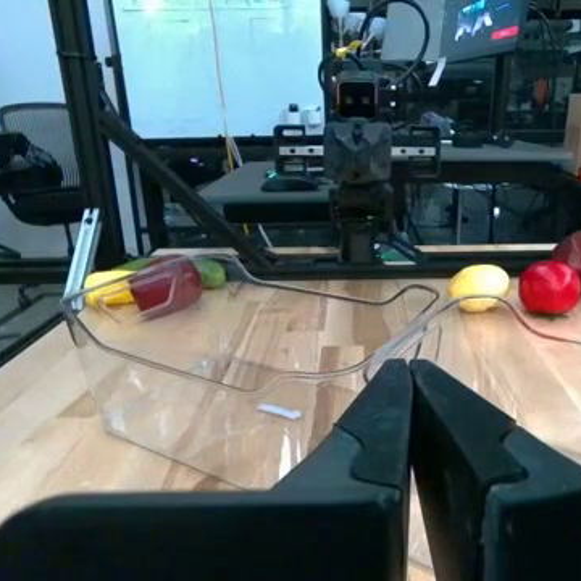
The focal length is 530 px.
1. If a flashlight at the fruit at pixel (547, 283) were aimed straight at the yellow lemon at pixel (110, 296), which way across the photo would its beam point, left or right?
Left.
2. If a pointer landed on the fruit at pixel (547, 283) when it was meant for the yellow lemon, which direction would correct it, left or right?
Left.
